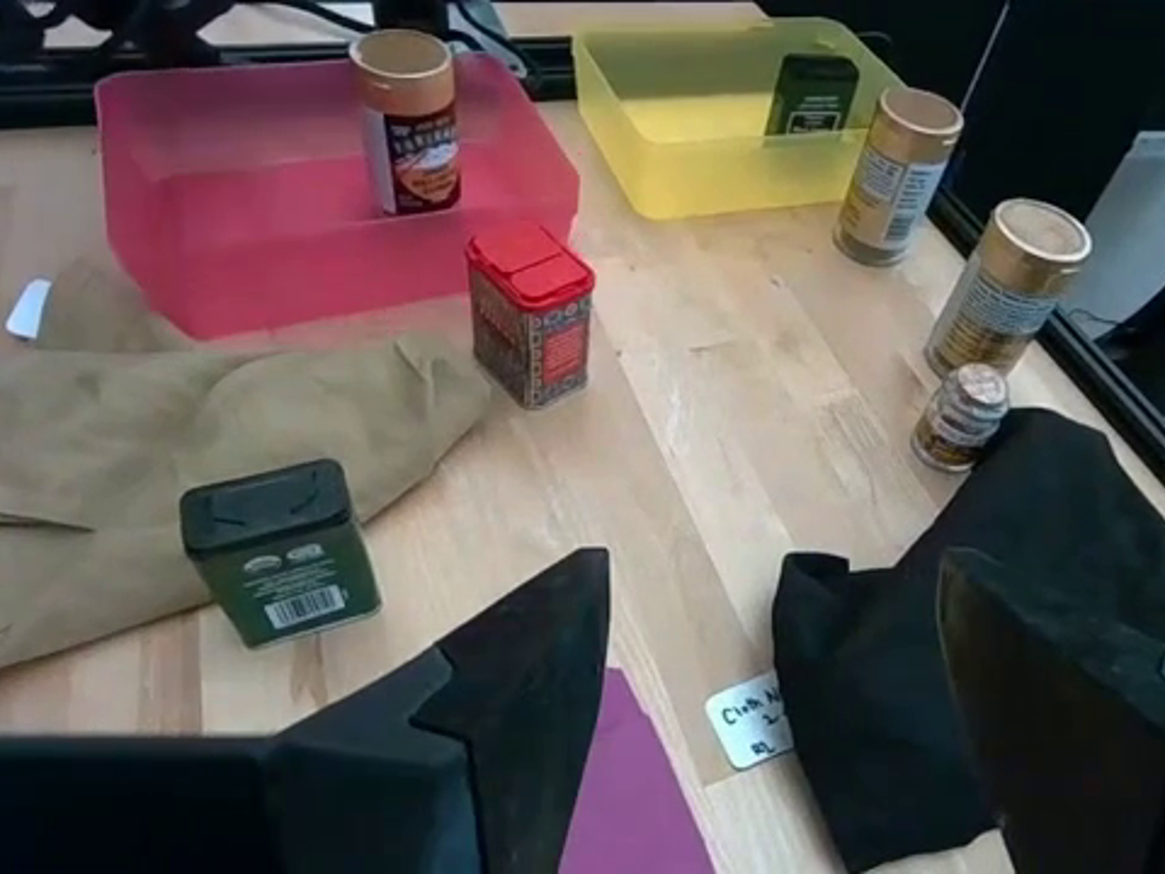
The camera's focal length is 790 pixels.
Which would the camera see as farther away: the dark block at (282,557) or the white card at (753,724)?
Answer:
the white card
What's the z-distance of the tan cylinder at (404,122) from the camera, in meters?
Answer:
0.474 m
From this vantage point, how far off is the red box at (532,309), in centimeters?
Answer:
39.4 cm
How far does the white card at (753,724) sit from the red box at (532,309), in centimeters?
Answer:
22.5 cm
